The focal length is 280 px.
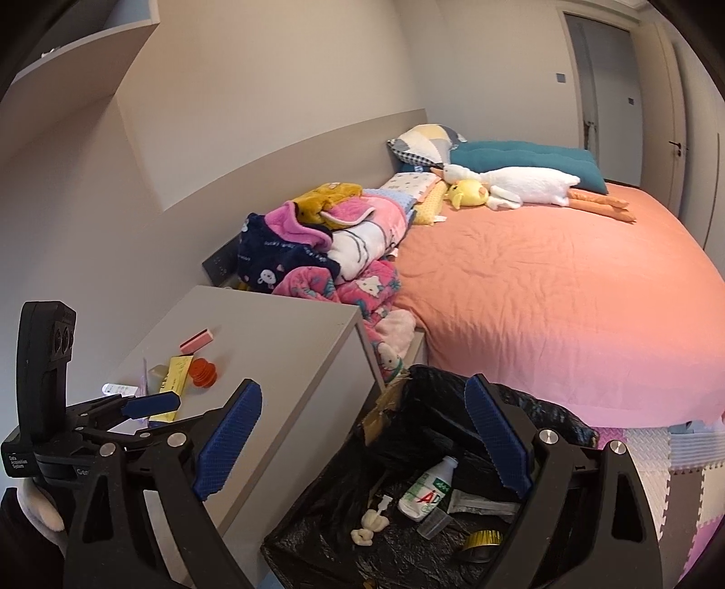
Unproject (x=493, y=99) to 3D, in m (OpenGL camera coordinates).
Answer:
(1.183, 1.878, -1.805)

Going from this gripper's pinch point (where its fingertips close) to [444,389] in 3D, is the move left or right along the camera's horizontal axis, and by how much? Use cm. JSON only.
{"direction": "right", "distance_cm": 11.9}

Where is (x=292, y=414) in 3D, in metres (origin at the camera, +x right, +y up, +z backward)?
(-0.083, -0.126, -0.299)

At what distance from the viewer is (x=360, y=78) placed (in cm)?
116.6

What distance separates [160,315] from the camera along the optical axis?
55.1 cm

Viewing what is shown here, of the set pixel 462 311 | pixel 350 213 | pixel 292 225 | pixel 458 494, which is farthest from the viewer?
pixel 350 213

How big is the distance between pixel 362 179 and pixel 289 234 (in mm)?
848

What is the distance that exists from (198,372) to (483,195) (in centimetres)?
134.0

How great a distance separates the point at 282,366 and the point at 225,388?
9.3cm

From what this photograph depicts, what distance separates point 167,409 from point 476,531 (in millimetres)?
489

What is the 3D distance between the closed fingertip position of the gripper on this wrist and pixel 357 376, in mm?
320

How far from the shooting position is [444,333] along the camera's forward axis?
2.471 ft

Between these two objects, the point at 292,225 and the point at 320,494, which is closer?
the point at 320,494

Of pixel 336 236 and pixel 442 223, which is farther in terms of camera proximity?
pixel 442 223

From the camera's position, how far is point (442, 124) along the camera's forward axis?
7.167 ft

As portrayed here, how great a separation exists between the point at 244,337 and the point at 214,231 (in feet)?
1.348

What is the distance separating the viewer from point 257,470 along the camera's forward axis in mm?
249

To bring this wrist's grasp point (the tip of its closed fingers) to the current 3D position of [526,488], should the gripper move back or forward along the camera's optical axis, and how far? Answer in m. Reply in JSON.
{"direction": "back", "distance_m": 0.072}

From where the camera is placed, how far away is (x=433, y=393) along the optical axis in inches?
16.10

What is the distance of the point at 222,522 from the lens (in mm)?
197

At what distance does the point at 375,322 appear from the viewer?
0.730m

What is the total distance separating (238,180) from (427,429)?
80.4 cm

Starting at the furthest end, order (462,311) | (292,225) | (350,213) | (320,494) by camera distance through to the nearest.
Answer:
(350,213) → (462,311) → (292,225) → (320,494)

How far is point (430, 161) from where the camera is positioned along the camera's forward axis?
1.508 m

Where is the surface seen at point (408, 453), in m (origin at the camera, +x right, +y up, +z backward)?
(0.082, -0.270, -0.451)

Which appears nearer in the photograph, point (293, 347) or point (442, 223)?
point (293, 347)

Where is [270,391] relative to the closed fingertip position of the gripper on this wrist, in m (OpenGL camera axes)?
(-0.120, -0.072, -0.199)
